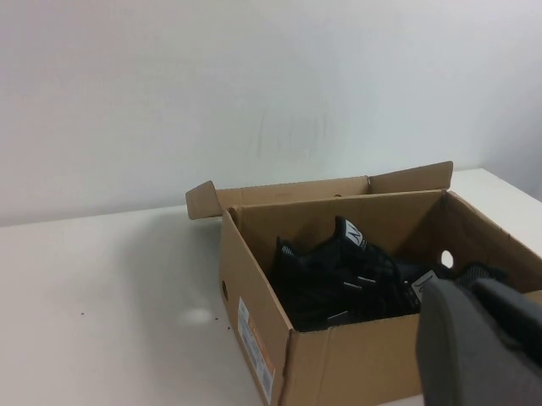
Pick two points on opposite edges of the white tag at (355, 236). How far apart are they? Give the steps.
True size ≈ 2.8 cm
Edge pixels: (345, 226), (361, 242)
Size in pixels = √((361 − 345)² + (242 − 226)²) = 23 px
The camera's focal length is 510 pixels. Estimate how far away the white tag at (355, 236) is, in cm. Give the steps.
Depth = focal length × true size ÷ size in pixels = 510 × 2.8 ÷ 23 = 62.1 cm
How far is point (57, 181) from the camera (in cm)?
73.9
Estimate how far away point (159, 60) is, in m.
0.69
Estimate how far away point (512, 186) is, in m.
1.06
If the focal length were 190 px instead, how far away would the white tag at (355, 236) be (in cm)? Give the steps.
Depth = focal length × true size ÷ size in pixels = 190 × 2.8 ÷ 23 = 23.1 cm
